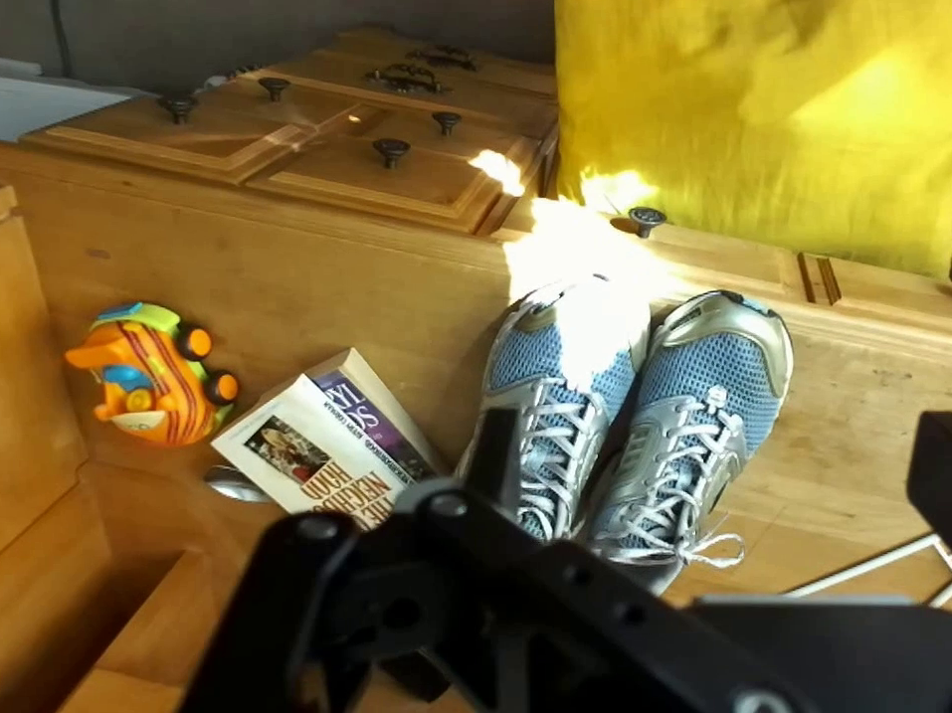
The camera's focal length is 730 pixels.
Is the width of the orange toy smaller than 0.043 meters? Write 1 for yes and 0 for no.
0
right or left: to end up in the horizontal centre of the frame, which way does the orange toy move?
Right
